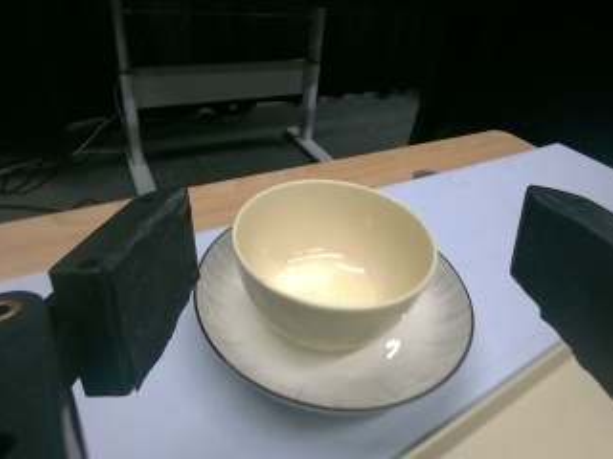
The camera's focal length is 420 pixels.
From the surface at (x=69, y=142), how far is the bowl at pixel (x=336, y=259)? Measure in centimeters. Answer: 162 cm.
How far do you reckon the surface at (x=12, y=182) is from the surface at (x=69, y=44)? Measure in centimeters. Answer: 52 cm.
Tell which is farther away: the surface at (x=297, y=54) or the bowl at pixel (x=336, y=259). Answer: The surface at (x=297, y=54).
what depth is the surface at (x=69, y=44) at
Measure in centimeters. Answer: 149 cm.
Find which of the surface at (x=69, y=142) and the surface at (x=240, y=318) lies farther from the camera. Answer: The surface at (x=69, y=142).
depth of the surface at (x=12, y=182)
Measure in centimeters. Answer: 149 cm.
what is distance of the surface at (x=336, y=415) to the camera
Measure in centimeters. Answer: 23 cm.
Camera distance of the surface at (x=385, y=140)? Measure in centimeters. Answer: 203 cm.
